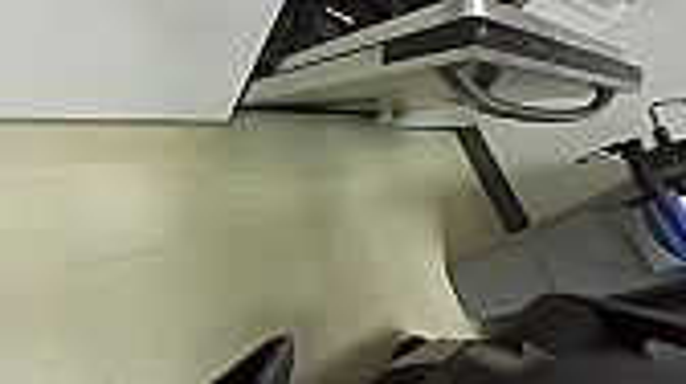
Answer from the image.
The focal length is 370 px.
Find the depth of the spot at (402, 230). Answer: Around 125.5 cm.
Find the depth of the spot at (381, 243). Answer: Around 118.1 cm.
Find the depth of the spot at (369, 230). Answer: Around 118.0 cm.
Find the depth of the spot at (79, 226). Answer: Around 78.1 cm.
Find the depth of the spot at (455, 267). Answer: Around 119.2 cm.
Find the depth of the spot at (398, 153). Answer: Around 145.4 cm.
